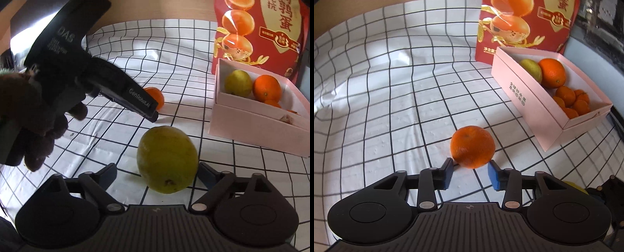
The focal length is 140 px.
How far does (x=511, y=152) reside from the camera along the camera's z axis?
0.185m

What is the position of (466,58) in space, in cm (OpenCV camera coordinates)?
(-0.6, -16.4, 31.6)

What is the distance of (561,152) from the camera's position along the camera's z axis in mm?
186

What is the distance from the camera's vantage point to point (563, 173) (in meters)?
0.166

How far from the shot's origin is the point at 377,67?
223mm

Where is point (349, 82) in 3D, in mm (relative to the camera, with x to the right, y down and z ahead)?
(-233, -88, 202)

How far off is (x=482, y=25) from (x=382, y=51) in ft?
0.707

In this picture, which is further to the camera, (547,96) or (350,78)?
(350,78)

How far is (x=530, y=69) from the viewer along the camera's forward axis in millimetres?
228

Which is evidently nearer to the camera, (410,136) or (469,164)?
(469,164)

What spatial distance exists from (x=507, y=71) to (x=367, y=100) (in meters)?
0.268

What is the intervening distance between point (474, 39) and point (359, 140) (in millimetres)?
338

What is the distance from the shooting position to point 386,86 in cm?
24.3

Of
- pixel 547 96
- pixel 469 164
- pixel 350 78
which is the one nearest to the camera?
pixel 469 164

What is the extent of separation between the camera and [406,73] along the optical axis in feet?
0.821

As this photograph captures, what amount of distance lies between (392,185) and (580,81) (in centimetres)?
38.8

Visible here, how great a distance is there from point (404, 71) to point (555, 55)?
0.353m

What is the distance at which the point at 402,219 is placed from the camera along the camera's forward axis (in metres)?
0.048

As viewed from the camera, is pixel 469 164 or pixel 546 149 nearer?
pixel 469 164

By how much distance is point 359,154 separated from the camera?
16.2 centimetres

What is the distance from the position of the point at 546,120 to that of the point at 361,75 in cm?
32.9

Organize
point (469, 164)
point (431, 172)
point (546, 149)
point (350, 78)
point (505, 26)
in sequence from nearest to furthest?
point (431, 172) → point (469, 164) → point (546, 149) → point (350, 78) → point (505, 26)

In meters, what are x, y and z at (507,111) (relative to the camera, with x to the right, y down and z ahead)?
(0.063, -0.026, 0.229)
